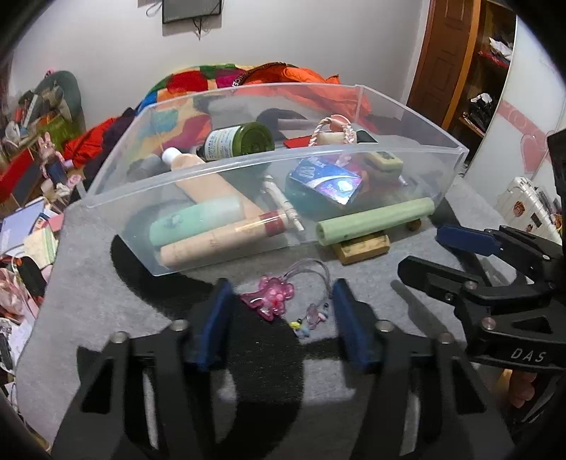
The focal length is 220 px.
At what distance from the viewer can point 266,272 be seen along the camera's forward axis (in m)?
0.13

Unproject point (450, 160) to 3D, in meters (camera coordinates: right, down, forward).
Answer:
(0.129, -0.053, 0.125)

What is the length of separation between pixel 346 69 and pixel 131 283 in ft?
6.98

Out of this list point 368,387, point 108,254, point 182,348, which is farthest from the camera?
point 108,254

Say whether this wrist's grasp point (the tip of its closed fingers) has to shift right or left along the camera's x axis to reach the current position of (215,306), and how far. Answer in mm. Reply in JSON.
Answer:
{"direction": "left", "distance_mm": 30}

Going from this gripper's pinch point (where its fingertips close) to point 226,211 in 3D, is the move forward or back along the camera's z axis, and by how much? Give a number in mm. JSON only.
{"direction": "back", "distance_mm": 27}

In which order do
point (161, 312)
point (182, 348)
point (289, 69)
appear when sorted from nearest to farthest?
1. point (182, 348)
2. point (161, 312)
3. point (289, 69)

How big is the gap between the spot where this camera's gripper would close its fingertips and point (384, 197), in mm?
89

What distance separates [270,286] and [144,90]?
178.9 cm

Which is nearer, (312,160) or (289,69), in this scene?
(312,160)

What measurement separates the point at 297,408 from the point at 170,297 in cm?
9.6

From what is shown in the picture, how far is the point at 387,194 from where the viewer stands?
5.29 inches

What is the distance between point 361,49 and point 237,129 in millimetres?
2072

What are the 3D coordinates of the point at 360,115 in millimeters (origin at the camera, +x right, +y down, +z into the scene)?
(101, -148, 243)

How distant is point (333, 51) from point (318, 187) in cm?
196.5

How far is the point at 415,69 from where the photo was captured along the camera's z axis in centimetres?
149.4

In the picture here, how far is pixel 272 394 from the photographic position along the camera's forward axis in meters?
0.08

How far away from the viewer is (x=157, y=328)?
10.1 cm

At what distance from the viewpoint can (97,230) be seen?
14.3cm

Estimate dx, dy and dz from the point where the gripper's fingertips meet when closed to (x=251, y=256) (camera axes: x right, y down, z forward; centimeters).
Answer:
(-2.0, -1.7, 0.8)

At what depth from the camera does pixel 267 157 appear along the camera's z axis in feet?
0.29

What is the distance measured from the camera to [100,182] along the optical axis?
78 millimetres

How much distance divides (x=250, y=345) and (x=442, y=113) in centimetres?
229.3

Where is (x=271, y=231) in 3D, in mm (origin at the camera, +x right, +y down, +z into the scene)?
(-7, 2, 127)

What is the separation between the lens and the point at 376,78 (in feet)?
5.33

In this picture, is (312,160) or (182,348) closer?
(182,348)

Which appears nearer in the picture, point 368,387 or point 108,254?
point 368,387
